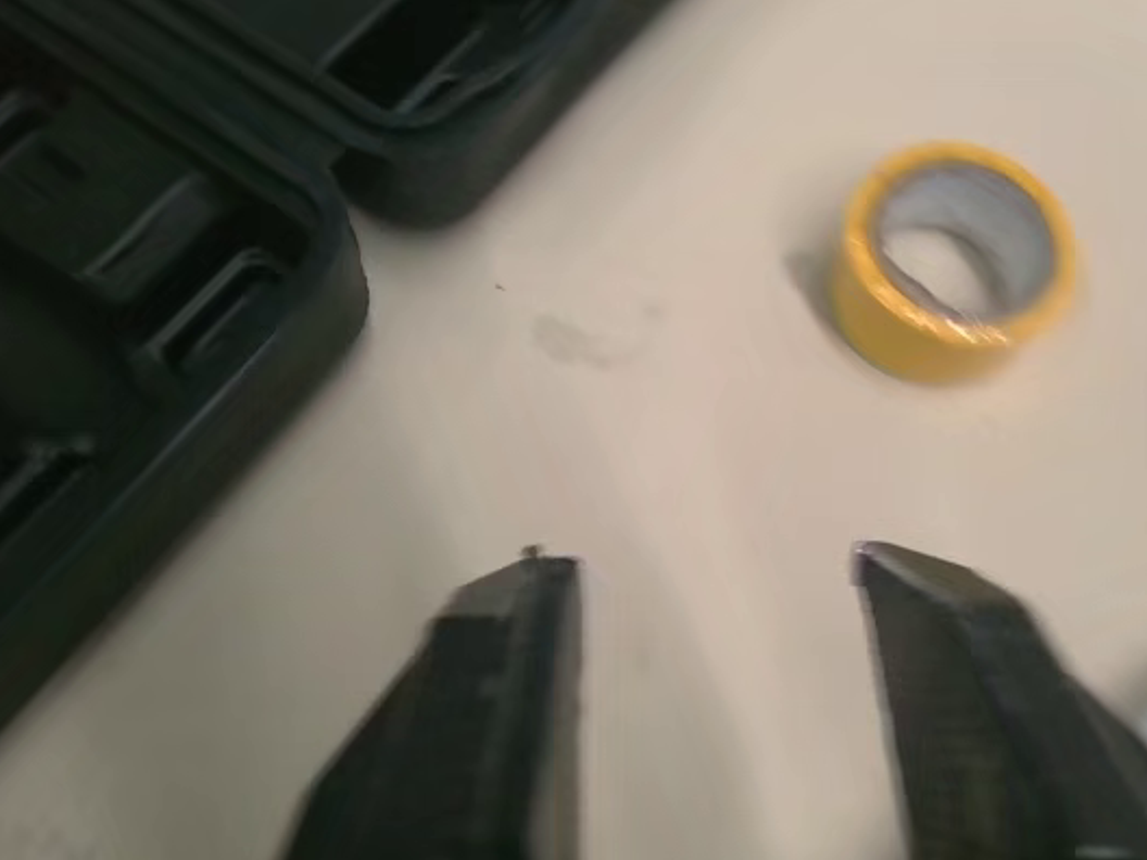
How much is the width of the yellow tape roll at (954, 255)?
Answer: 0.046 meters
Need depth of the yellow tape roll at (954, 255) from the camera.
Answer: 0.178 meters
